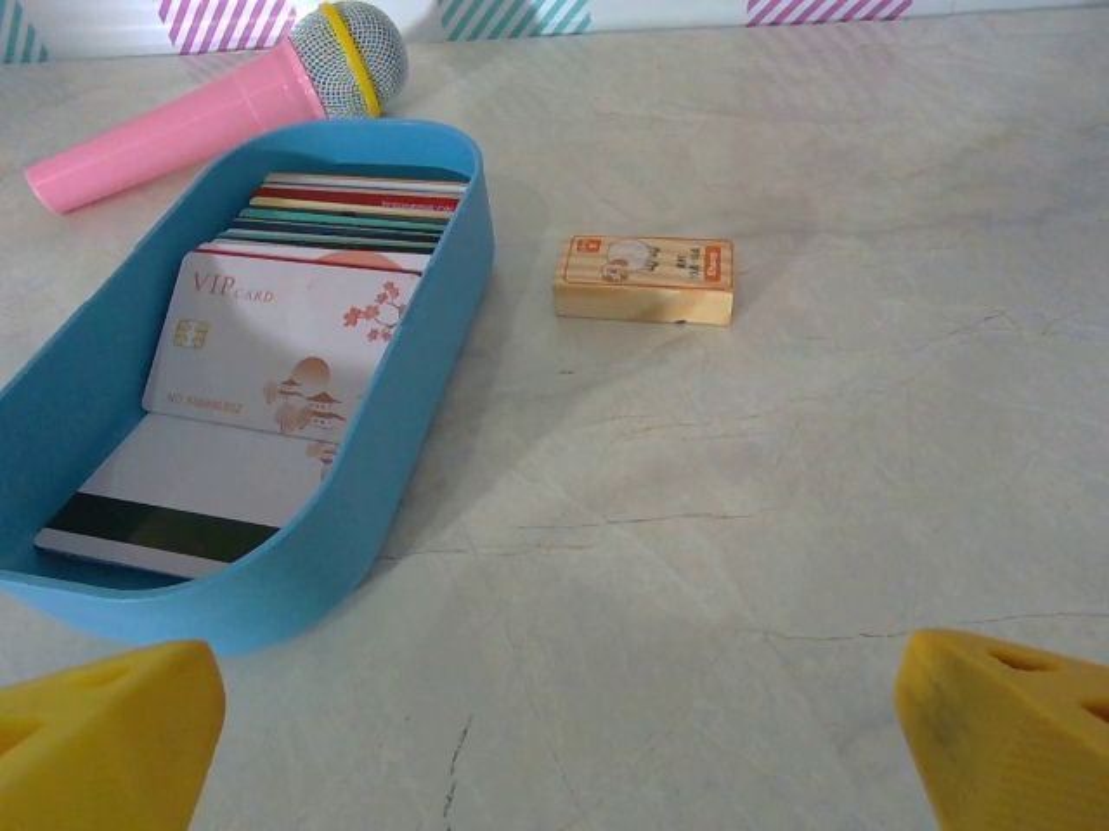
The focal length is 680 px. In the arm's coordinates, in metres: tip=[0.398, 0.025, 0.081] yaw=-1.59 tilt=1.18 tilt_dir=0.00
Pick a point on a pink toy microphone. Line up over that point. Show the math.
Pink toy microphone: at (193, 122)
Spot straight below the gripper: (569, 798)
Error right in the picture ~ -0.167 m
Error up in the picture ~ 0.272 m
Picture right, in the arm's axes = (cos(yaw), sin(yaw)) = (cos(-1.59), sin(-1.59)) = (-0.019, -1.000)
Picture up, in the arm's axes = (-sin(yaw), cos(yaw)) = (1.000, -0.019)
Move = error right * picture right + error up * picture up = -0.167 * (-0.019, -1.000) + 0.272 * (1.000, -0.019) = (0.275, 0.162) m
New position = tip + move = (0.398, 0.025) + (0.275, 0.162) = (0.673, 0.187) m
Length of the move = sqrt(0.275**2 + 0.162**2) = 0.319 m
Lined up already (within 0.02 m)? 0.319 >= 0.02, so no
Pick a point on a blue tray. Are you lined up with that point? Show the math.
Blue tray: at (399, 435)
Spot straight below the gripper: (569, 798)
Error right in the picture ~ -0.044 m
Error up in the picture ~ 0.084 m
Picture right, in the arm's axes = (cos(yaw), sin(yaw)) = (cos(-1.59), sin(-1.59)) = (-0.019, -1.000)
Picture up, in the arm's axes = (-sin(yaw), cos(yaw)) = (1.000, -0.019)
Move = error right * picture right + error up * picture up = -0.044 * (-0.019, -1.000) + 0.084 * (1.000, -0.019) = (0.085, 0.042) m
New position = tip + move = (0.398, 0.025) + (0.085, 0.042) = (0.483, 0.067) m
Length of the move = sqrt(0.085**2 + 0.042**2) = 0.095 m
Lined up (within 0.02 m)? 0.095 >= 0.02, so no
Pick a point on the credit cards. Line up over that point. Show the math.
Credit cards: at (279, 347)
Spot straight below the gripper: (569, 798)
Error right in the picture ~ -0.087 m
Error up in the picture ~ 0.121 m
Picture right, in the arm's axes = (cos(yaw), sin(yaw)) = (cos(-1.59), sin(-1.59)) = (-0.019, -1.000)
Picture up, in the arm's axes = (-sin(yaw), cos(yaw)) = (1.000, -0.019)
Move = error right * picture right + error up * picture up = -0.087 * (-0.019, -1.000) + 0.121 * (1.000, -0.019) = (0.123, 0.085) m
New position = tip + move = (0.398, 0.025) + (0.123, 0.085) = (0.521, 0.110) m
Length of the move = sqrt(0.123**2 + 0.085**2) = 0.150 m
Lined up already (within 0.02 m)? 0.150 >= 0.02, so no
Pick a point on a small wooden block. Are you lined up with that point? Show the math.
Small wooden block: at (645, 283)
Spot straight below the gripper: (569, 798)
Error right in the picture ~ 0.029 m
Error up in the picture ~ 0.152 m
Picture right, in the arm's axes = (cos(yaw), sin(yaw)) = (cos(-1.59), sin(-1.59)) = (-0.019, -1.000)
Picture up, in the arm's axes = (-sin(yaw), cos(yaw)) = (1.000, -0.019)
Move = error right * picture right + error up * picture up = 0.029 * (-0.019, -1.000) + 0.152 * (1.000, -0.019) = (0.151, -0.032) m
New position = tip + move = (0.398, 0.025) + (0.151, -0.032) = (0.549, -0.007) m
Length of the move = sqrt(0.151**2 + (-0.032)**2) = 0.154 m
Lined up (within 0.02 m)? 0.154 >= 0.02, so no
